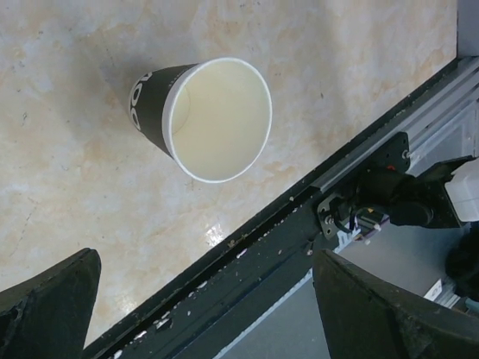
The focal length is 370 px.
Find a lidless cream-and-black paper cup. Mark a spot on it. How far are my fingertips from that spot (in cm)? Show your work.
Where the fingertips would meet: pixel (204, 255), depth ≈ 14.9 cm
Lidless cream-and-black paper cup: pixel (204, 116), depth ≈ 34.7 cm
Ahead = object depth - fingertip depth = 34.7 - 14.9 = 19.8 cm
Right of the fingertips ≈ -0.1 cm
Down from the fingertips ≈ -10.3 cm
Distance = sqrt(ahead^2 + right^2 + down^2) = sqrt(19.8^2 + (-0.1)^2 + (-10.3)^2) = 22.3 cm
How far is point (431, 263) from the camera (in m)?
0.769
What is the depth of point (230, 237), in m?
0.460
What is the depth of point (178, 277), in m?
0.437
